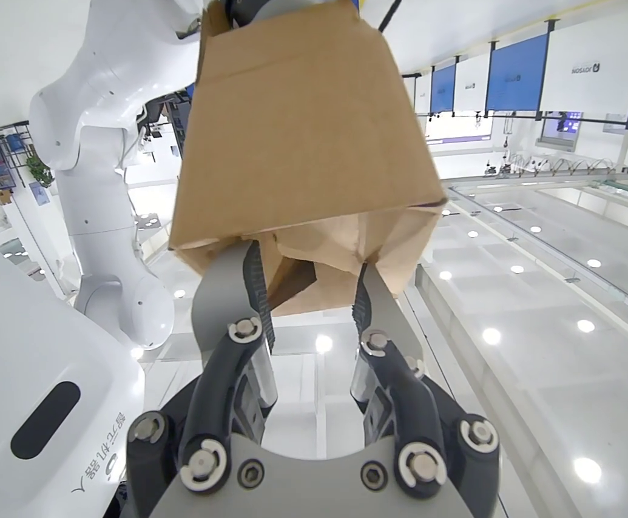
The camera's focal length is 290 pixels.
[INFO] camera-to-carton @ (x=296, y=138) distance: 0.4ft
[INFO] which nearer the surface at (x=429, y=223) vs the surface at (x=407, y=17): the surface at (x=429, y=223)
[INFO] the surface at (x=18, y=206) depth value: 16.9ft
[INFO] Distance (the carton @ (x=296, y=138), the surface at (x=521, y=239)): 22.0ft
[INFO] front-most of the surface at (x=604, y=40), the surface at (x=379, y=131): the surface at (x=379, y=131)
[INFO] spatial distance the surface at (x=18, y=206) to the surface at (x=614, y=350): 33.0ft
